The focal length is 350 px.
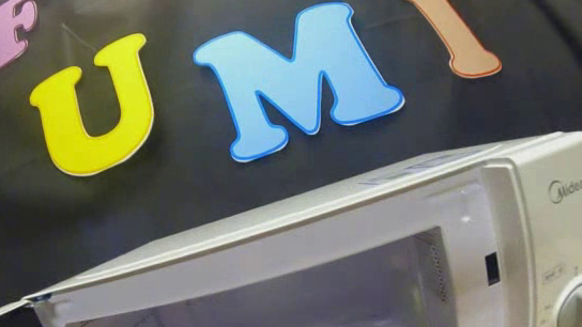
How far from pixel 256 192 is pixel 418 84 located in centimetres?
39.2

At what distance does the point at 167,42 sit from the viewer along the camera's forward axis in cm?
66.3

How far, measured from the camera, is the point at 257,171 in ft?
1.987

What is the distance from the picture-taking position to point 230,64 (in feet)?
2.117

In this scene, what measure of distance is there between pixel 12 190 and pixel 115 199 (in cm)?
28.4

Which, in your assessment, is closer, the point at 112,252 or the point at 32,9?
the point at 112,252

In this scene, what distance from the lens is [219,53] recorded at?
65.1 centimetres

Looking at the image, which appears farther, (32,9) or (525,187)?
(32,9)

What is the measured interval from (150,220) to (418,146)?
51.2 centimetres

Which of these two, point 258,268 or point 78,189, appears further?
point 78,189

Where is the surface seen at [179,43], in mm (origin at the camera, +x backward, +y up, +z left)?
(-661, 294, 215)

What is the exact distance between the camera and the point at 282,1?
679 mm

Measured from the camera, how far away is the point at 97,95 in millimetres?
647

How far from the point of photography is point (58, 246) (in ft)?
1.902

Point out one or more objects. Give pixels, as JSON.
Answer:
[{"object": "microwave", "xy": [356, 297]}]

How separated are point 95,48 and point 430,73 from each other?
710 millimetres

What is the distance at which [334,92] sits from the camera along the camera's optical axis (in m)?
0.633

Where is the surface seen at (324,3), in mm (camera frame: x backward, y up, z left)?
(-678, 395, -83)
